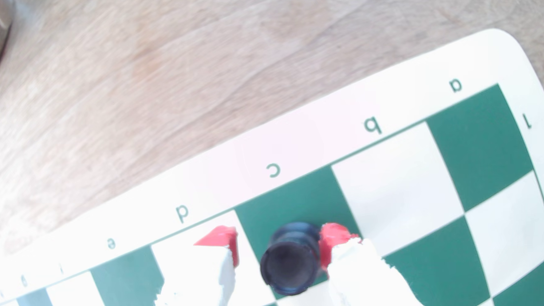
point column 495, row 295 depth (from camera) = 11.3 cm
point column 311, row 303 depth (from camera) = 12.6 cm
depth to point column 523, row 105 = 11.9 cm
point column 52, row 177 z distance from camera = 15.1 cm
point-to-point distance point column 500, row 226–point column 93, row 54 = 19.0 cm
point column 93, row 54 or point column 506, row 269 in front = point column 506, row 269
